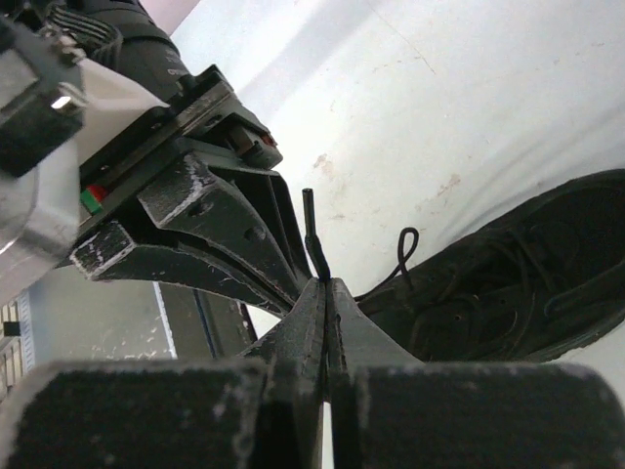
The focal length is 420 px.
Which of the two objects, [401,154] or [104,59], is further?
[401,154]

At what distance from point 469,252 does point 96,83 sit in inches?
9.25

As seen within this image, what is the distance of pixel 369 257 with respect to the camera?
1.340 feet

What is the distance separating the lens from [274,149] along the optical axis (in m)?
0.196

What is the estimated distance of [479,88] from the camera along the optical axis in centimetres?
37.5

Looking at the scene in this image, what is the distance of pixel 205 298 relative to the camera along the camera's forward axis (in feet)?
1.724

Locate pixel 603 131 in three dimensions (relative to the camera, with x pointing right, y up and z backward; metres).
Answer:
(0.223, 0.079, -0.312)

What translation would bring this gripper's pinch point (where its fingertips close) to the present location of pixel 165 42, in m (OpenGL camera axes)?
(-0.061, 0.092, -0.014)

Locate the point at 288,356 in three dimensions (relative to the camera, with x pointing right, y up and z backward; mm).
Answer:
(-5, -23, -81)

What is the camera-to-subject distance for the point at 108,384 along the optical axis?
34 millimetres

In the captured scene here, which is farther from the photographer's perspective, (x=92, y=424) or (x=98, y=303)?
(x=98, y=303)

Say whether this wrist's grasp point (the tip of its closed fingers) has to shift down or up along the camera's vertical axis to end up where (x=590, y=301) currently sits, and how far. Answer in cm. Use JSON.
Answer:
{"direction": "down", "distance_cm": 2.4}

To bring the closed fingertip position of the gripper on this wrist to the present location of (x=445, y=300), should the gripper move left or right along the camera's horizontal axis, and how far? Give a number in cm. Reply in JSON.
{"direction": "right", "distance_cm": 7.8}

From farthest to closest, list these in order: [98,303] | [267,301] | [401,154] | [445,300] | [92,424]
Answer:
[98,303] → [401,154] → [445,300] → [267,301] → [92,424]

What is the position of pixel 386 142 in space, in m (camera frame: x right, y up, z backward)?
(0.074, 0.093, -0.421)

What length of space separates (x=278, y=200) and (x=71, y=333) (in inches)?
24.78

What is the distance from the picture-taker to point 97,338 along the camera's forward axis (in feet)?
2.112

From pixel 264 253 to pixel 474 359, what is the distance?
179mm

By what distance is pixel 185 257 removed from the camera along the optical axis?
14.6 centimetres

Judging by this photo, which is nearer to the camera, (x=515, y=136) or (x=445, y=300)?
(x=445, y=300)

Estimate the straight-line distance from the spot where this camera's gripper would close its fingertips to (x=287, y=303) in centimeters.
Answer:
4.5

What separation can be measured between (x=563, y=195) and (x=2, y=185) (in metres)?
0.292

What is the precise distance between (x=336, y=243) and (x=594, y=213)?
23.6cm

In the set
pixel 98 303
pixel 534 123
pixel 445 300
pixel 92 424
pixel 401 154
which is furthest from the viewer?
pixel 98 303

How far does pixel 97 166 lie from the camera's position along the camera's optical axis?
120mm

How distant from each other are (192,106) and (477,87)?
0.328m

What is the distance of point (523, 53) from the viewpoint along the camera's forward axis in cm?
35.7
